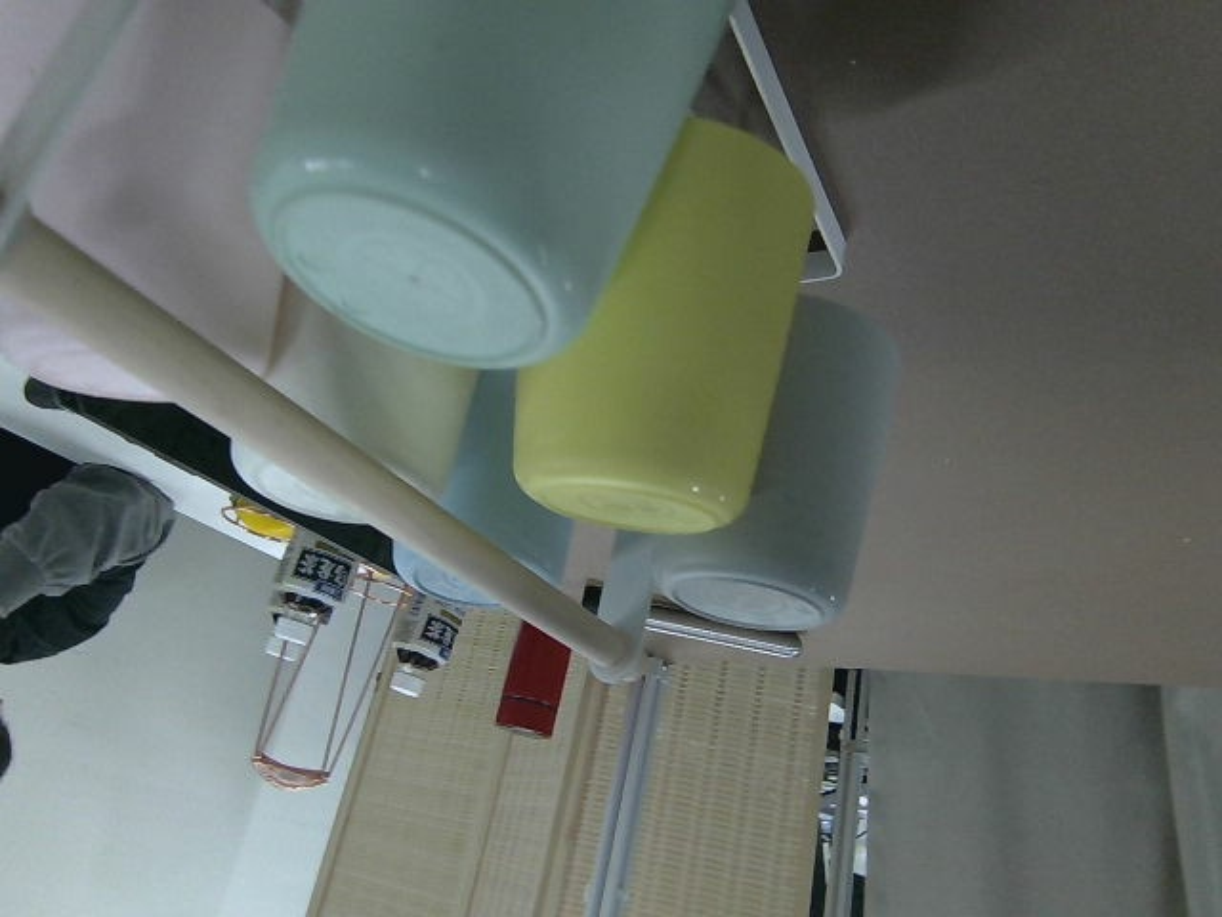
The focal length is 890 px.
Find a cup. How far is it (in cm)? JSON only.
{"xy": [638, 434], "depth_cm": 18.9}
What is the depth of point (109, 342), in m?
0.155
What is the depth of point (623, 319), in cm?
19.2
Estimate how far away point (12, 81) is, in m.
0.184
